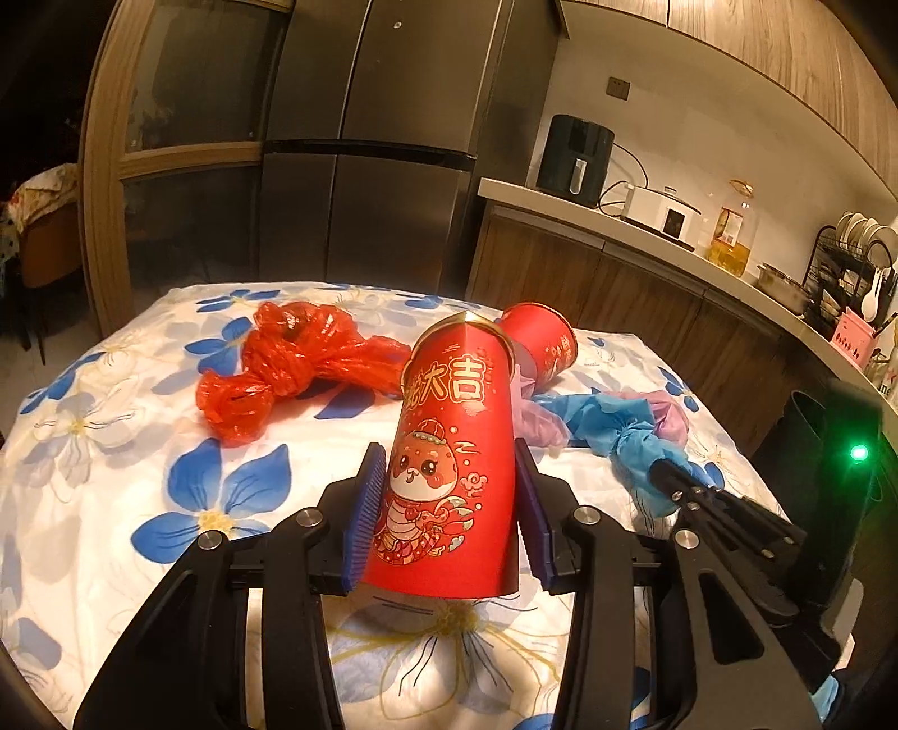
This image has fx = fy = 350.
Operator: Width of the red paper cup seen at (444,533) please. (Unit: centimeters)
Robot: 3.7
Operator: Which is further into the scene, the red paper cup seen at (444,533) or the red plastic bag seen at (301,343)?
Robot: red plastic bag
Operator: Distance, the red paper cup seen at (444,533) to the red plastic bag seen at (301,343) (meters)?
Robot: 0.151
